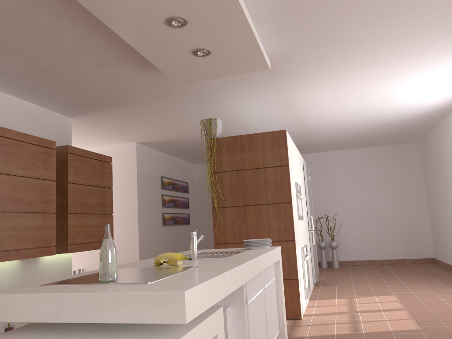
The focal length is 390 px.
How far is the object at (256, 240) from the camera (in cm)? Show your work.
Endpoints: (243, 241), (271, 240)
Actual size ≈ 22.8 cm
Apparent size = √((271 − 243)² + (241 − 240)²) = 28 px
Distance = focal length × actual size / apparent size = 390 × 22.8 / 28 = 317.6 cm
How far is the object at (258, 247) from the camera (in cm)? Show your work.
Endpoints: (244, 247), (270, 246)
Actual size ≈ 20.9 cm
Apparent size = √((270 − 244)² + (247 − 246)²) = 26 px
Distance = focal length × actual size / apparent size = 390 × 20.9 / 26 = 313.5 cm
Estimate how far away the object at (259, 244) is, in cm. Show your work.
Endpoints: (244, 245), (272, 244)
Actual size ≈ 22.7 cm
Apparent size = √((272 − 244)² + (245 − 244)²) = 28 px
Distance = focal length × actual size / apparent size = 390 × 22.7 / 28 = 316.2 cm
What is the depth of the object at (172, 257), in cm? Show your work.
Endpoints: (154, 258), (191, 258)
Actual size ≈ 20.6 cm
Apparent size = 191 − 154 = 37 px
Distance = focal length × actual size / apparent size = 390 × 20.6 / 37 = 217.1 cm
